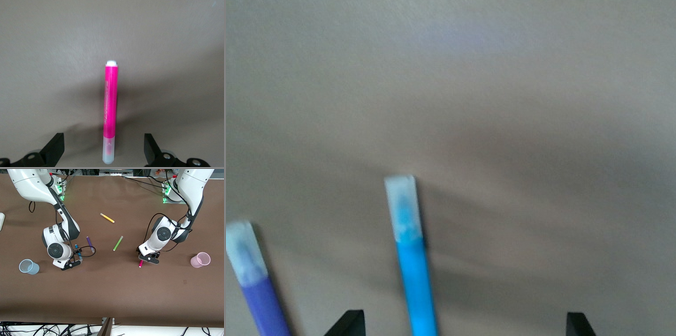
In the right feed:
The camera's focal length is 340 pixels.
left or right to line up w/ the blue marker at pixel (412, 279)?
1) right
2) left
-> 2
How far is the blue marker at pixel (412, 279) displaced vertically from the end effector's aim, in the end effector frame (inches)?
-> 0.3 inches up
